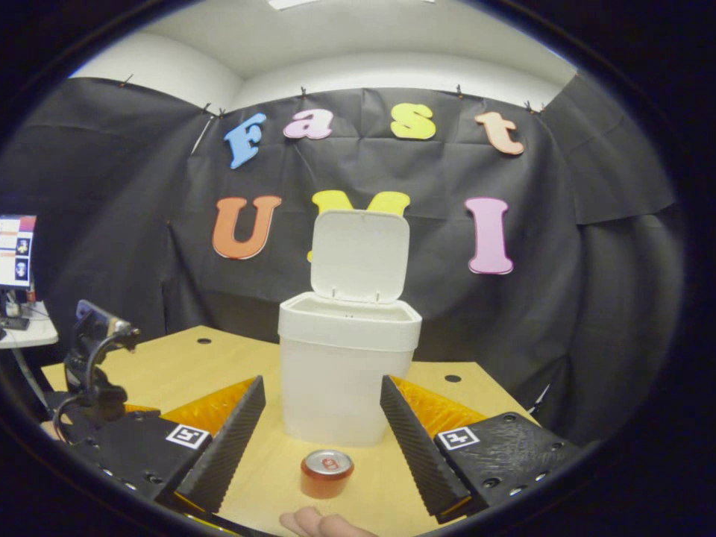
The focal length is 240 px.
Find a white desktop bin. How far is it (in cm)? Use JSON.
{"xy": [350, 329], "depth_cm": 28.7}
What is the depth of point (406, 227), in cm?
44.0
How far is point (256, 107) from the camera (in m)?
0.937
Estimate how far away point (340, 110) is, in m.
0.849
